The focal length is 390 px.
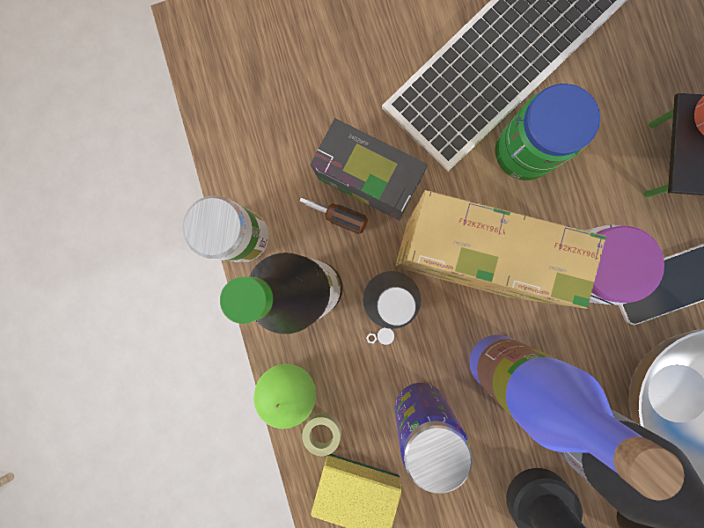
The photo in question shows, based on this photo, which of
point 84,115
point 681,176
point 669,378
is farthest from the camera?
point 84,115

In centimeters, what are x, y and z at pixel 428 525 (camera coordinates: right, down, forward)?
(10.3, 35.5, 52.7)

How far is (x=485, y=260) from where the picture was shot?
0.334 metres

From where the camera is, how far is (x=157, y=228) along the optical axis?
1.354 m

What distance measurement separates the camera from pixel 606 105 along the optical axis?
20.95 inches

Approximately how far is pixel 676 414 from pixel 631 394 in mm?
105

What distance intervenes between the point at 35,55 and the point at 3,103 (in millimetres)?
209

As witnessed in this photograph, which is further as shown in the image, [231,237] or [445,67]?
[445,67]

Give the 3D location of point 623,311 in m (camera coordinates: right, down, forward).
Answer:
(0.359, 0.062, 0.514)

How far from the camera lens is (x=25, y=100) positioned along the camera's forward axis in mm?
1403

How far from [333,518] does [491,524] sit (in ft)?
0.703

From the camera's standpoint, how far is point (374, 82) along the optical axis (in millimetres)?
554

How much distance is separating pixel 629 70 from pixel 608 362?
1.303ft

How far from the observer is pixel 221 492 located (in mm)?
1307

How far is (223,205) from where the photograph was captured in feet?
1.469

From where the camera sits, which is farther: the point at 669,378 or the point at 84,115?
the point at 84,115

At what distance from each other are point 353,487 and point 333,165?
409 millimetres

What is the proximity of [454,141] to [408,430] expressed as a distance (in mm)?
370

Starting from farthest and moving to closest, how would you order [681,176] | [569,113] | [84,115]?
[84,115]
[681,176]
[569,113]

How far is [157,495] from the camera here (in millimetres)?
1321

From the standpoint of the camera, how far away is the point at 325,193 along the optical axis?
552mm

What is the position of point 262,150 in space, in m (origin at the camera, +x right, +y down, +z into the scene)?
(-0.129, -0.163, 0.560)
